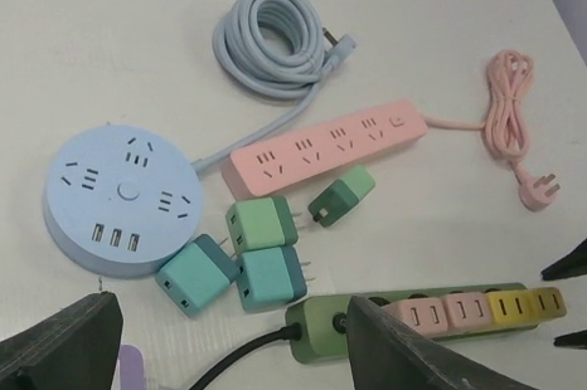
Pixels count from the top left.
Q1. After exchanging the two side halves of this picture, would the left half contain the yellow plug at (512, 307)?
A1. yes

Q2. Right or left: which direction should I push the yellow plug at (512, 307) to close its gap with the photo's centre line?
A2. left

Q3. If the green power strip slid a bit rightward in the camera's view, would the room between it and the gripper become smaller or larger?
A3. larger

